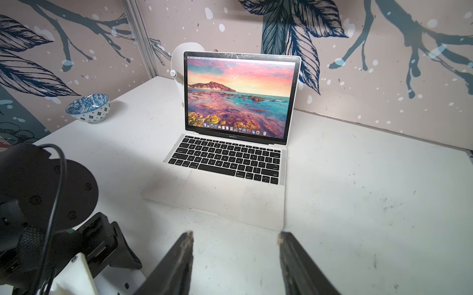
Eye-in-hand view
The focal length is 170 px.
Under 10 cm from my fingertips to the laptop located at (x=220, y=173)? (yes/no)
no
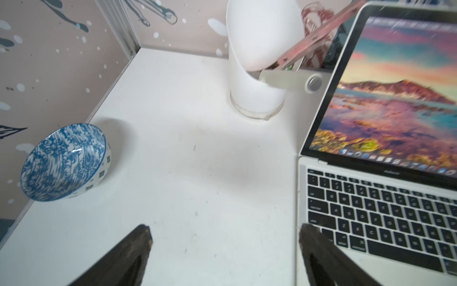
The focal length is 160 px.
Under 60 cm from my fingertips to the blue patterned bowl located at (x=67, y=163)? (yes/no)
yes
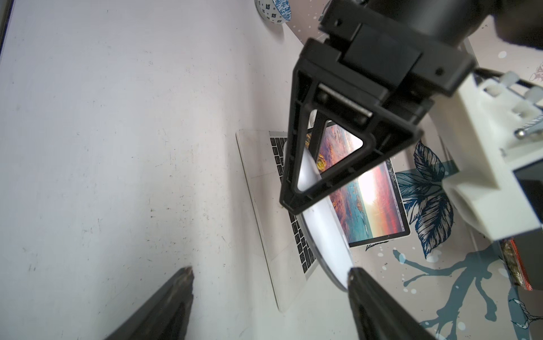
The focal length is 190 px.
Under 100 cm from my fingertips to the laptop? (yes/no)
yes
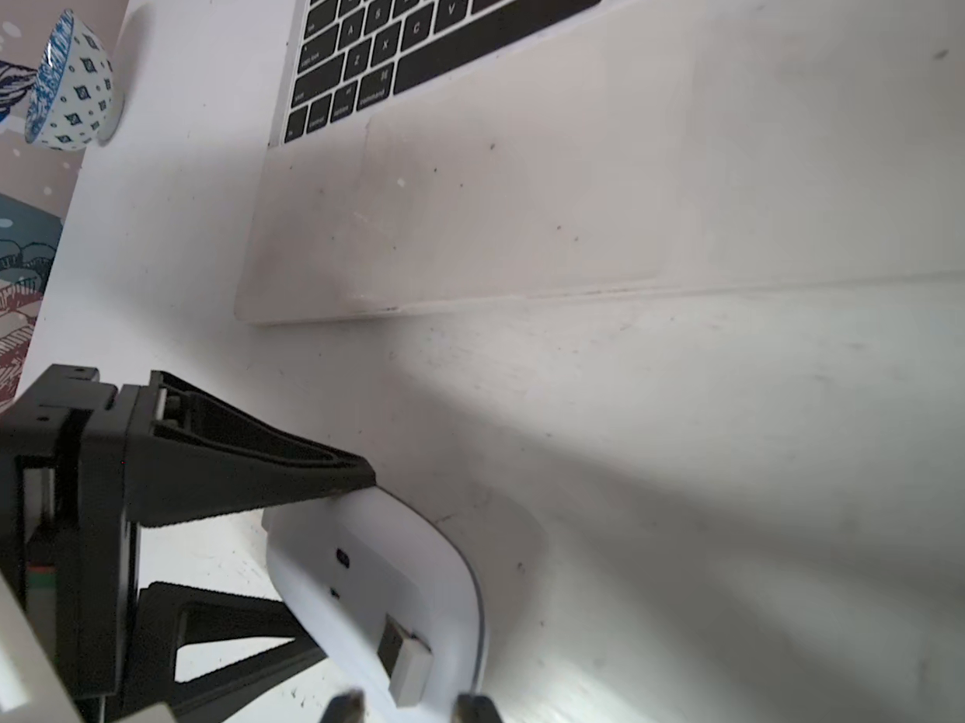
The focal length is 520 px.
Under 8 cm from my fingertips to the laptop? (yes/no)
no
